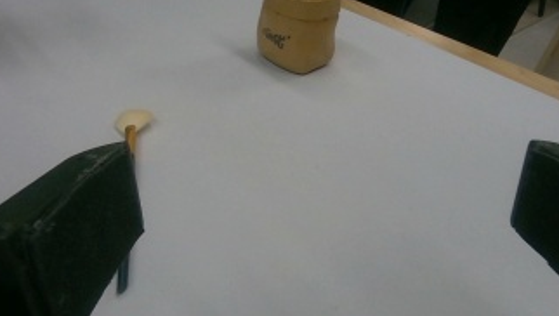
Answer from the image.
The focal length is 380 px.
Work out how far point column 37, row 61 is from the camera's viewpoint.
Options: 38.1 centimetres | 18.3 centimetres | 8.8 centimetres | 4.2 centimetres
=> 38.1 centimetres
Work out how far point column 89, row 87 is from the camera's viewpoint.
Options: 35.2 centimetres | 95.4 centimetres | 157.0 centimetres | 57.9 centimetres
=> 35.2 centimetres
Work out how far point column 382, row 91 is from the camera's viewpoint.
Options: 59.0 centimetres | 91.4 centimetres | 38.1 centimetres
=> 38.1 centimetres
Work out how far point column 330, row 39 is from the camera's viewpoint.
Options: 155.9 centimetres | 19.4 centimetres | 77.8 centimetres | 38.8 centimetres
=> 38.8 centimetres
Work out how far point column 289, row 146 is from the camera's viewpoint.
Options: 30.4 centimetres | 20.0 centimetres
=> 30.4 centimetres
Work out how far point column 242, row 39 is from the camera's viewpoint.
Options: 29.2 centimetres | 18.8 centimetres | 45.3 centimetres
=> 45.3 centimetres
